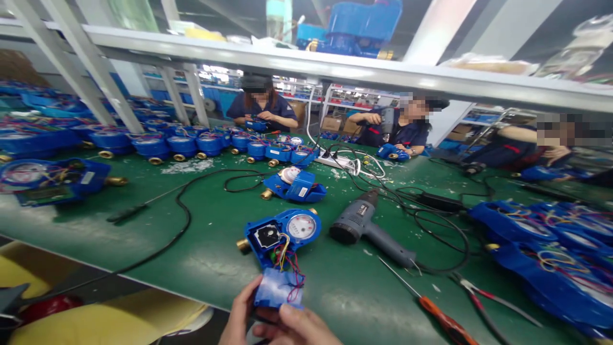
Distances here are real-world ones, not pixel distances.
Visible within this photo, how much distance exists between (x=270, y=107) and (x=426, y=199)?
1.181 metres

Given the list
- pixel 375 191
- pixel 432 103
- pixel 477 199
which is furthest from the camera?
pixel 432 103

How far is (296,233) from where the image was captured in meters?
0.305

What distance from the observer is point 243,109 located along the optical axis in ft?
3.528

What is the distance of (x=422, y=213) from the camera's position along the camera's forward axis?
43.2cm

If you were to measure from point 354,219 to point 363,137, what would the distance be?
3.857 ft

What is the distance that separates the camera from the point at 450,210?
54.2 cm

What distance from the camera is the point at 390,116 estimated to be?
0.933m

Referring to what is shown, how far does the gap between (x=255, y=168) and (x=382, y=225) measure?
20.86 inches

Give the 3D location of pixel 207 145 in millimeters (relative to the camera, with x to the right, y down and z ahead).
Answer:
(-416, -154, 623)

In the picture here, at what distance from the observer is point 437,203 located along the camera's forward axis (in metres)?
0.557

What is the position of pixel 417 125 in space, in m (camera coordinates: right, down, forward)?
(0.770, -0.457, 1.088)

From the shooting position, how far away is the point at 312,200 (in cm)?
45.9

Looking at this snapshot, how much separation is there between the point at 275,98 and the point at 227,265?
1.248 metres

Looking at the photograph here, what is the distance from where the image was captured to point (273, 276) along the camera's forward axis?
0.248m

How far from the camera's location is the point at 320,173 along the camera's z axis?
67.5 centimetres

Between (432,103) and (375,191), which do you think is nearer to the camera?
(375,191)

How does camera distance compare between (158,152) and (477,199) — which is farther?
(477,199)

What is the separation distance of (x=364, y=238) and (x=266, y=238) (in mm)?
227

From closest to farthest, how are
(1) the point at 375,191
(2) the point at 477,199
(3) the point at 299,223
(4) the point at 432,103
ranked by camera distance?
1. (3) the point at 299,223
2. (1) the point at 375,191
3. (2) the point at 477,199
4. (4) the point at 432,103

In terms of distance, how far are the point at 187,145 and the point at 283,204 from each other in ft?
1.656

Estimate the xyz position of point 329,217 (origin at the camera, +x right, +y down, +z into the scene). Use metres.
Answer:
(0.056, 0.160, 0.424)
